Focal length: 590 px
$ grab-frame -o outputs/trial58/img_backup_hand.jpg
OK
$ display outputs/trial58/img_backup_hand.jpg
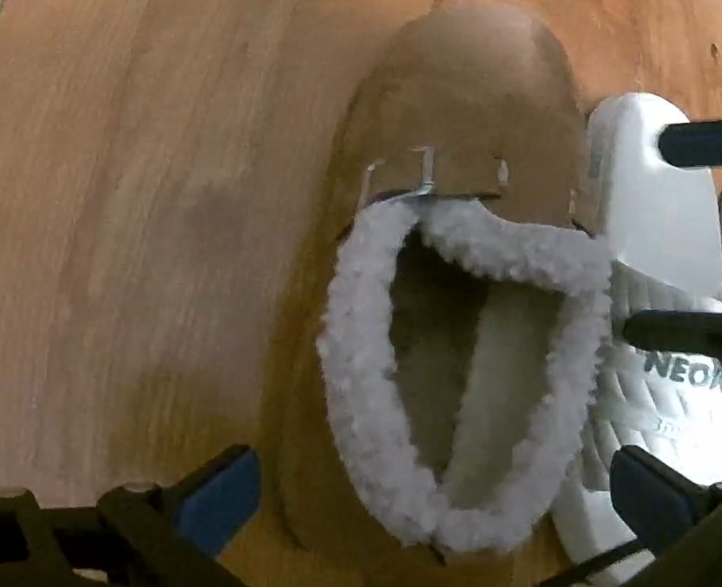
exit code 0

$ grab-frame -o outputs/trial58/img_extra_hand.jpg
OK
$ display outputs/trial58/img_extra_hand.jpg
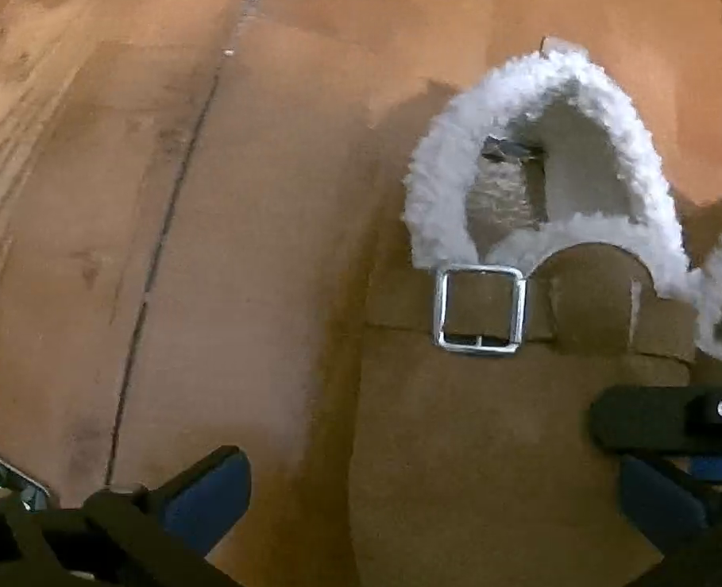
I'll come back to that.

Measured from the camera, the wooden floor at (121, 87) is 0.24 metres away.
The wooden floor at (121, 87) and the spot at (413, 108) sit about 0.14 metres from each other.
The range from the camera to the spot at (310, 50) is 0.27 metres.
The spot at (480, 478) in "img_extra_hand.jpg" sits 0.18 metres from the camera.
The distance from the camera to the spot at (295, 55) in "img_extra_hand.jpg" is 0.27 metres.
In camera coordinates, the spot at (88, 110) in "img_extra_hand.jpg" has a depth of 0.24 metres.
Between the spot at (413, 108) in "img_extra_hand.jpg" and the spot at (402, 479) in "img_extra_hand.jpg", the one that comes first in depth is the spot at (402, 479) in "img_extra_hand.jpg".
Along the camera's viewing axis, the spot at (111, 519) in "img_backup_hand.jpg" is 0.08 metres out.
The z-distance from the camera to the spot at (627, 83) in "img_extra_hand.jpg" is 0.32 metres.
